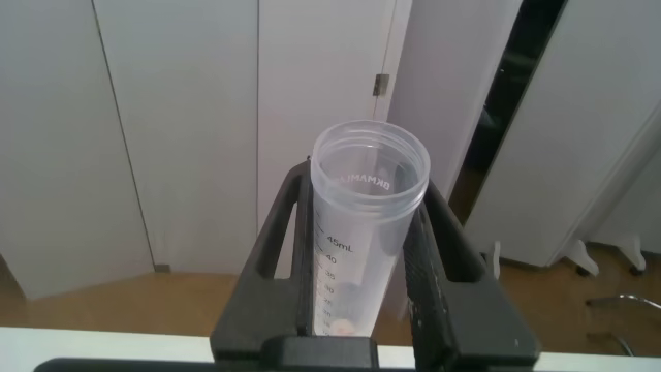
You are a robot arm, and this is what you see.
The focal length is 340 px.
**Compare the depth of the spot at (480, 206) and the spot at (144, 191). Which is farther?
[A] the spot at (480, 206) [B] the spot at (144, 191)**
[A] the spot at (480, 206)

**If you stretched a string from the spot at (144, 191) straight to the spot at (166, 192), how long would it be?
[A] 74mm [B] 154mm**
[A] 74mm

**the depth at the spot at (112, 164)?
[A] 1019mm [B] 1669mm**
[A] 1019mm

